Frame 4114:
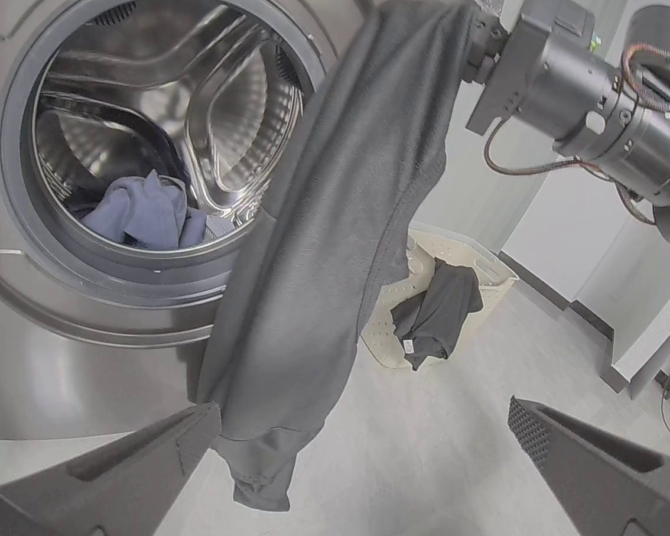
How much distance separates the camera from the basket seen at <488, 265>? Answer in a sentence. Its depth is about 91.4 cm.
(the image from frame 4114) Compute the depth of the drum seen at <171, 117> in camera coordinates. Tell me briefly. Somewhere near 44.3 cm.
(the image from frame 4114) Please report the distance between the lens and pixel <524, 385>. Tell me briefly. Around 97.8 cm.
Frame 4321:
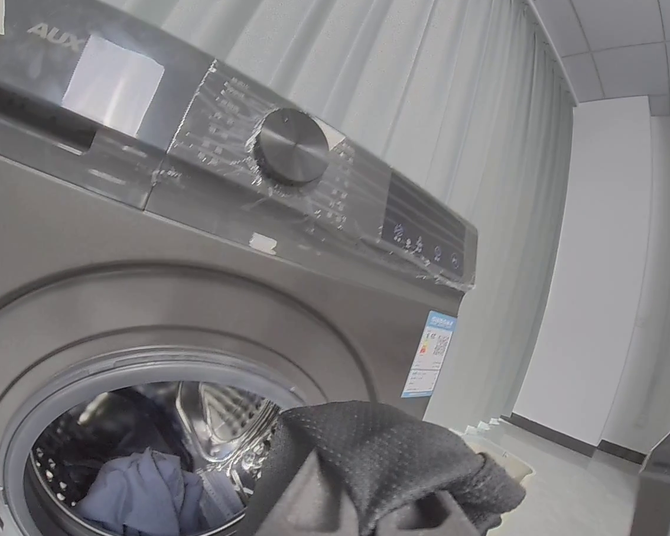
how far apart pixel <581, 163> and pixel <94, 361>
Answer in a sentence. That's roughly 307.9 cm.
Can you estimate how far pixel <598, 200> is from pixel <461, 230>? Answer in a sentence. I'd say 249.2 cm.
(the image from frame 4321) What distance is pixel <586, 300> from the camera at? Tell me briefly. Close to 182.1 cm.
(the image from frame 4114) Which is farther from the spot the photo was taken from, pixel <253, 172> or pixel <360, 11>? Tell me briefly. Probably pixel <253, 172>.
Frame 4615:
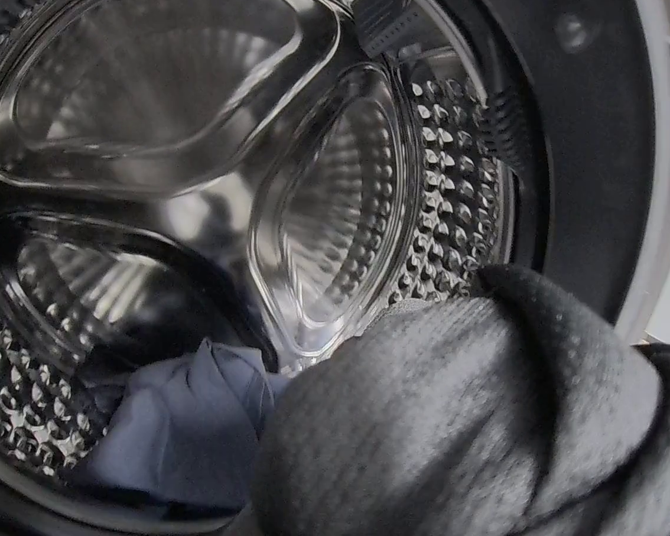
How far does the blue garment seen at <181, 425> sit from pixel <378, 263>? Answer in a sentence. That's roughly 31.3 cm.
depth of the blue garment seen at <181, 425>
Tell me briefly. Estimated at 18.6 cm.
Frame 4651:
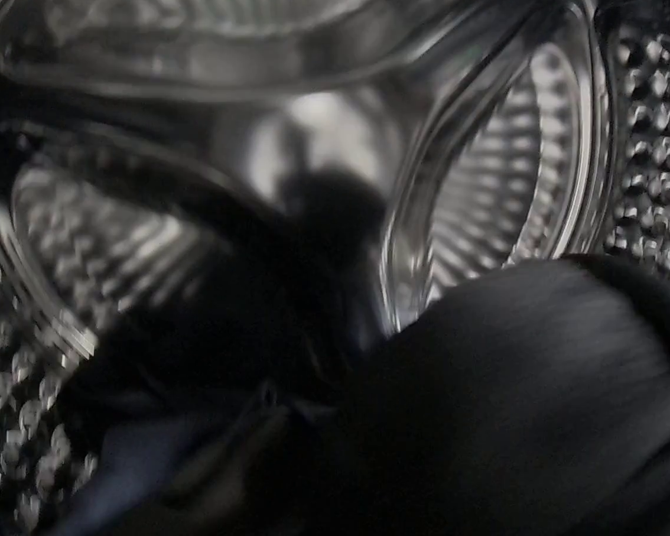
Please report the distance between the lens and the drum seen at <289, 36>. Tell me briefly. Approximately 12.8 cm.
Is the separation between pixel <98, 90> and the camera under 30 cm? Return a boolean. true
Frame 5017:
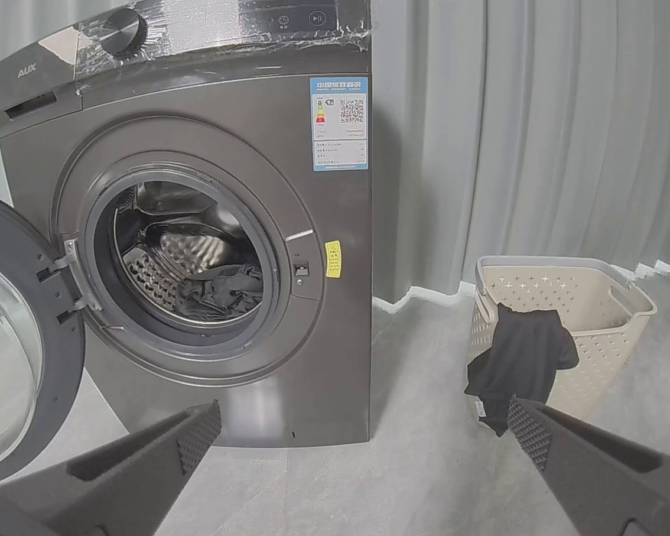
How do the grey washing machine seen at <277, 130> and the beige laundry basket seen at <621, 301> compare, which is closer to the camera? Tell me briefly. The grey washing machine, it seems.
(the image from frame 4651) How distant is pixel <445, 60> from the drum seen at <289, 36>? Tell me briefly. Straight line: 8.4 cm.
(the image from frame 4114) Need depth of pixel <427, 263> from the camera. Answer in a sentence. It's 67.0 cm away.
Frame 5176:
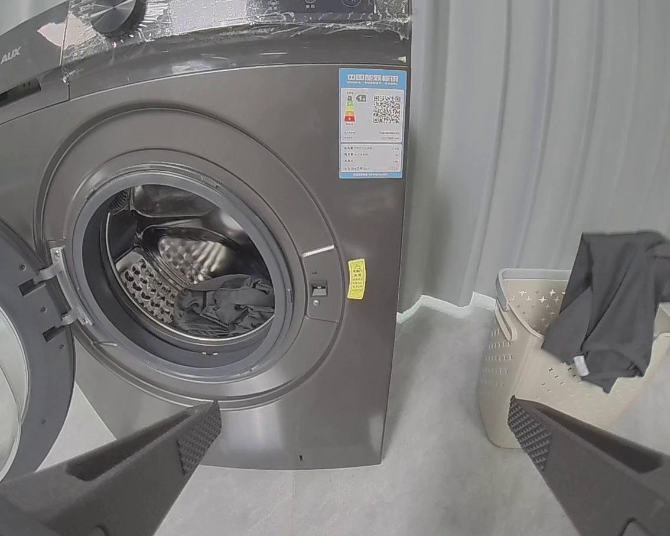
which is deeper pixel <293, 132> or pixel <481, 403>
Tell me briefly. Pixel <481, 403>, by depth.
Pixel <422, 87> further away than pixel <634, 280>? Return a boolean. true
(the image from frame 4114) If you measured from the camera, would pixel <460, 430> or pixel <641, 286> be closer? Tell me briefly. Pixel <460, 430>.
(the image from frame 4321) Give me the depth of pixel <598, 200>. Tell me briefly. Depth: 188.9 cm.
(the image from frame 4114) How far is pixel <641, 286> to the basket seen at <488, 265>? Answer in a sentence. It comes to 184.5 cm.
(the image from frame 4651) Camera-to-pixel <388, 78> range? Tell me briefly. Close to 14.0 cm.
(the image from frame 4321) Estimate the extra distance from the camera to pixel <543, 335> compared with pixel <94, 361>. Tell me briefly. Approximately 182.1 cm.
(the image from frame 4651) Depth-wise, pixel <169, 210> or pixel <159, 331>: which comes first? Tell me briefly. Closer: pixel <169, 210>
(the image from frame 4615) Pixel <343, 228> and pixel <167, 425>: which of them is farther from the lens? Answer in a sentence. Pixel <343, 228>, it's more distant.
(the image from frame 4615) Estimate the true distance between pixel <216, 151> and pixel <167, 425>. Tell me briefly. Somewhere around 22.6 cm.
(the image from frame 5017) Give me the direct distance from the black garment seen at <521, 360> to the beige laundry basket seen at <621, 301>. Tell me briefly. Best guess: 37.1 cm.
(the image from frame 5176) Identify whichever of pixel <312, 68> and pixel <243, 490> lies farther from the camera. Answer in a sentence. Pixel <243, 490>, it's more distant.
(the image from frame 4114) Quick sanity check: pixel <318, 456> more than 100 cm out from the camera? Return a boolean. false
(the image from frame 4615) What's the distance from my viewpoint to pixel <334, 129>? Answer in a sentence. The camera is 31.8 cm from pixel <334, 129>.
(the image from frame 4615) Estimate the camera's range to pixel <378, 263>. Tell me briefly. Roughly 42.7 cm.
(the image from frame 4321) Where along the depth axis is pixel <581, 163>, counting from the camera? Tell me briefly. Somewhere near 205.2 cm.
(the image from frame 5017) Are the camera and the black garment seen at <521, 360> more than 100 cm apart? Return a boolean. false
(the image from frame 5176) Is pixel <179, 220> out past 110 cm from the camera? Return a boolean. false
